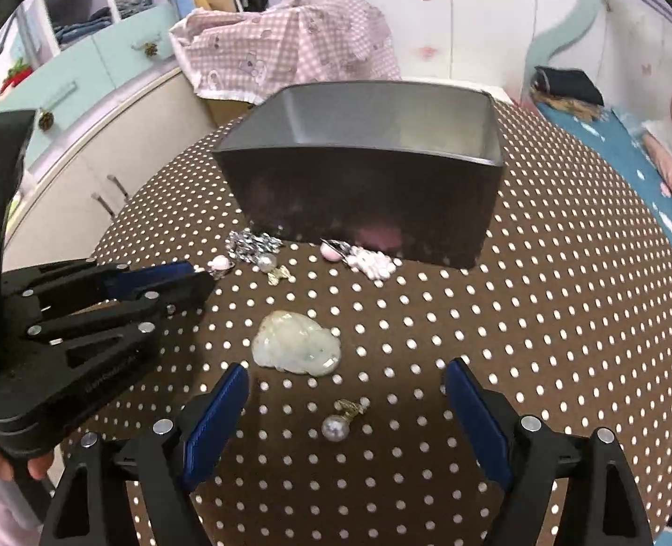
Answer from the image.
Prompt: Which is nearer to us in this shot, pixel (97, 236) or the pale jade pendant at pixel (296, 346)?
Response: The pale jade pendant at pixel (296, 346).

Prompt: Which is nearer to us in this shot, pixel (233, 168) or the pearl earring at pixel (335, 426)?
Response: The pearl earring at pixel (335, 426).

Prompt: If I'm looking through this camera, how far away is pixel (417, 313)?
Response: 14.0 cm.

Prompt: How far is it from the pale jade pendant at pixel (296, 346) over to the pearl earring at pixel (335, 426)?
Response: 4.1 cm.

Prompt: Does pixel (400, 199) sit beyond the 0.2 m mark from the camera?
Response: No.

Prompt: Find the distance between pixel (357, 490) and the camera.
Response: 9.6 cm.

